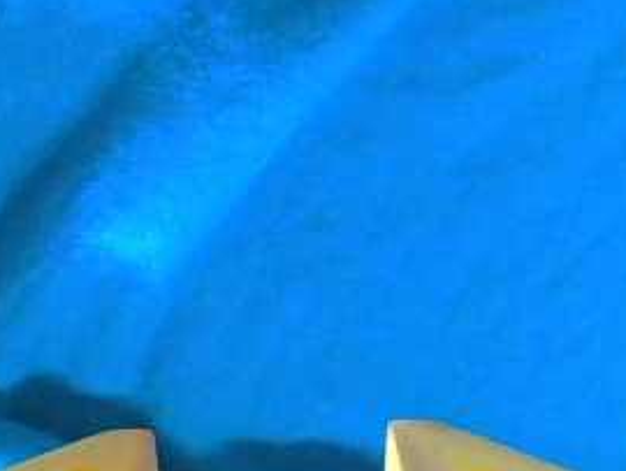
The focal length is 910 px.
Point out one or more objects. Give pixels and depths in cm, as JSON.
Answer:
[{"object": "t-shirt", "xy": [388, 1], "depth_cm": 17.5}]

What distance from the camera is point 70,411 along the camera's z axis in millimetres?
169

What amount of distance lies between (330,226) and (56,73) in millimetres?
64

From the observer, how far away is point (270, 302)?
183 millimetres

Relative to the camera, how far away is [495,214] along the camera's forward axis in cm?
20.8

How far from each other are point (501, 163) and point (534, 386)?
0.062 metres

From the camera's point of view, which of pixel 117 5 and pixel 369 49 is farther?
pixel 369 49

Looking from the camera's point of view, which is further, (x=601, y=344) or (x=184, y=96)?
(x=601, y=344)

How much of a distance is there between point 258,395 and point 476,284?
0.057m

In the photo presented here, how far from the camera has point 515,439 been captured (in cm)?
23.6

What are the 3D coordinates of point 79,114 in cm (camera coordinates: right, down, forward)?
(-4.0, -2.1, 15.4)

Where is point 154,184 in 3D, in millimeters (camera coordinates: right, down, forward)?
(-29, -9, 162)

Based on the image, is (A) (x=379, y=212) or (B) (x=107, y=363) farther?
(A) (x=379, y=212)

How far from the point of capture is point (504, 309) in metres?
0.218

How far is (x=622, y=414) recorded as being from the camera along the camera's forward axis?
0.255 meters

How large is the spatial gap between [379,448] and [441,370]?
2.3 centimetres

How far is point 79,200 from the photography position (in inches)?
6.17

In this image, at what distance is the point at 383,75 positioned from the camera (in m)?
0.180
